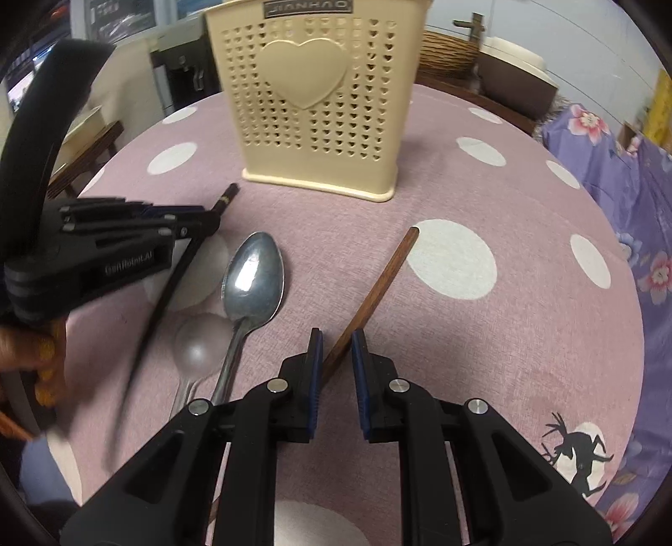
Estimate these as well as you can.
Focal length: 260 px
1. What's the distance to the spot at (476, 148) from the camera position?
269 millimetres
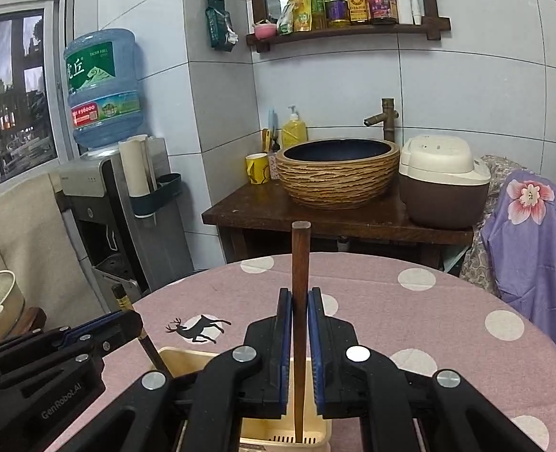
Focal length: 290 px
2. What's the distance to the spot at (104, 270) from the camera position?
971 millimetres
